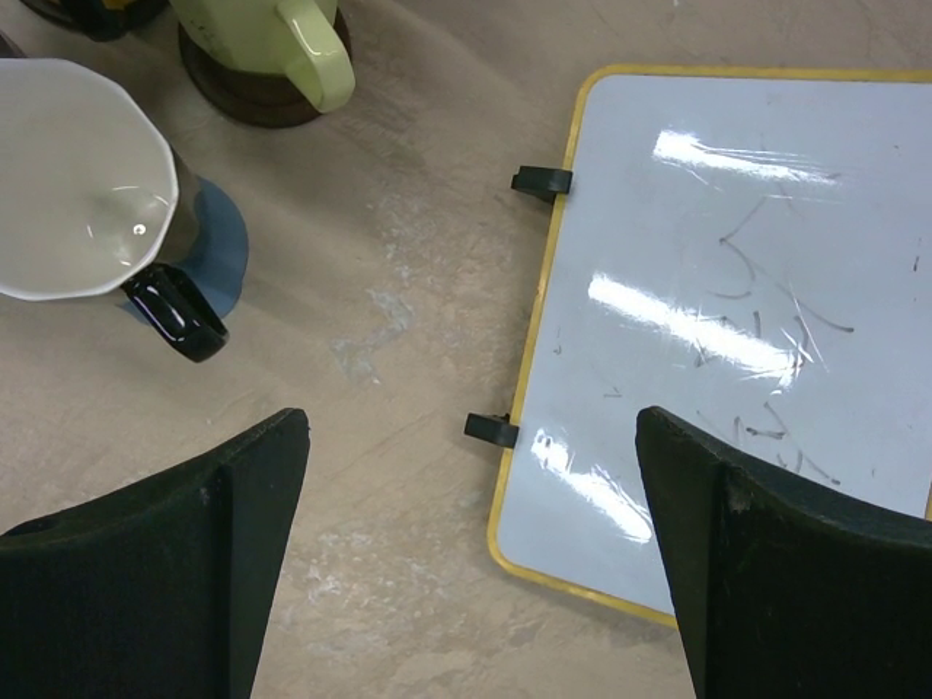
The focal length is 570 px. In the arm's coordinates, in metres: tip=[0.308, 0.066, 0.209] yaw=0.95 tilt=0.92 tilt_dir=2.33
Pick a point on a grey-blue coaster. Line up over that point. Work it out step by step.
Grey-blue coaster: at (222, 248)
Where the gripper would land: (395, 383)
Gap right in the image: about -0.096 m
Gap up in the image: about 0.076 m
Image right, in the arm's axes = (cos(yaw), sin(yaw)) = (cos(0.95), sin(0.95)) = (0.582, 0.813)
Image up, in the arm's axes = (-sin(yaw), cos(yaw)) = (-0.813, 0.582)
Move = gap right * image right + gap up * image up = -0.096 * (0.582, 0.813) + 0.076 * (-0.813, 0.582) = (-0.118, -0.034) m
Target = tip + move = (0.308, 0.066) + (-0.118, -0.034) = (0.190, 0.032) m
Length of the move = sqrt((-0.118)^2 + (-0.034)^2) = 0.123 m
Already lined up (within 0.02 m)? 0.123 >= 0.02, so no
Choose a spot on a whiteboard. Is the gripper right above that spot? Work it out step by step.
Whiteboard: at (728, 291)
Where the gripper would land: (395, 383)
Gap right in the image: about 0.167 m
Gap up in the image: about 0.048 m
Image right, in the arm's axes = (cos(yaw), sin(yaw)) = (cos(0.95), sin(0.95)) = (0.582, 0.813)
Image up, in the arm's axes = (-sin(yaw), cos(yaw)) = (-0.813, 0.582)
Move = gap right * image right + gap up * image up = 0.167 * (0.582, 0.813) + 0.048 * (-0.813, 0.582) = (0.058, 0.164) m
Target = tip + move = (0.308, 0.066) + (0.058, 0.164) = (0.366, 0.230) m
Length of the move = sqrt(0.058^2 + 0.164^2) = 0.174 m
Lined up (within 0.02 m)? 0.174 >= 0.02, so no
